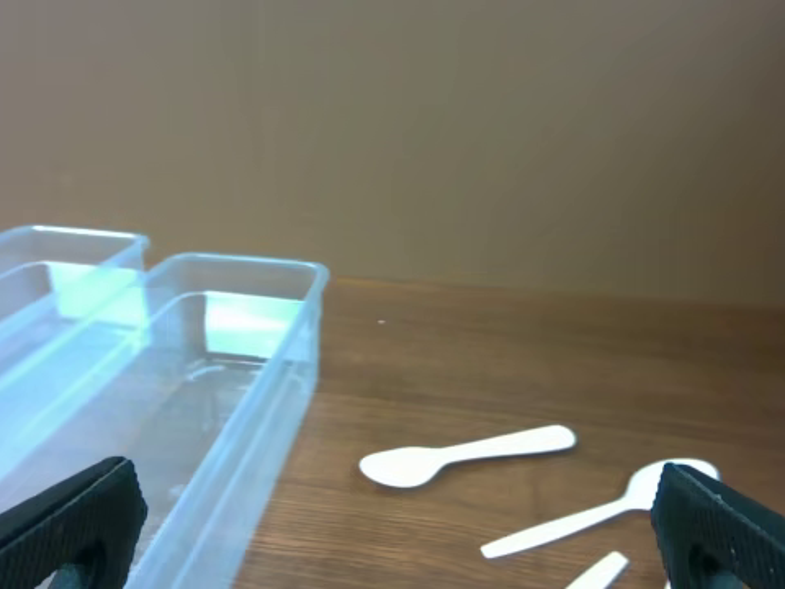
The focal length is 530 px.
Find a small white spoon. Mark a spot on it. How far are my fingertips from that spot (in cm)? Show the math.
Where the fingertips would meet: at (396, 487), depth ≈ 9.5 cm
Small white spoon: at (404, 467), depth ≈ 35.4 cm
Ahead = object depth − fingertip depth = 35.4 − 9.5 = 25.9 cm
Right of the fingertips ≈ 0.5 cm
Down from the fingertips ≈ 8.2 cm
Distance = √(ahead² + right² + down²) = √(25.9² + 0.5² + 8.2²) = 27.2 cm
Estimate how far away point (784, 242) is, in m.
0.574
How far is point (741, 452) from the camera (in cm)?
38.4
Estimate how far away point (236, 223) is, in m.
0.628
